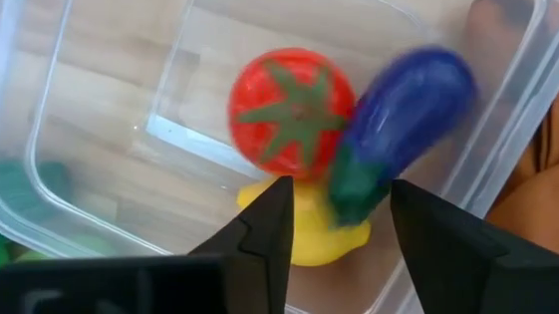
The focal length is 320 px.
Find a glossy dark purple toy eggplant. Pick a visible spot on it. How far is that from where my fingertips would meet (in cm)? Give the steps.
Where the fingertips would meet: pixel (341, 192), depth ~ 10.9 cm
Glossy dark purple toy eggplant: pixel (417, 100), depth ~ 11.2 cm
Ahead = object depth - fingertip depth = 11.2 - 10.9 = 0.3 cm
Right of the fingertips ~ 2.7 cm
Down from the fingertips ~ -3.1 cm
Straight-line distance = sqrt(ahead**2 + right**2 + down**2) = sqrt(0.3**2 + 2.7**2 + (-3.1)**2) = 4.1 cm
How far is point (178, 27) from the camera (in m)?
0.168
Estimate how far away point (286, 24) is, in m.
0.163
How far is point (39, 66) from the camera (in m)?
0.179
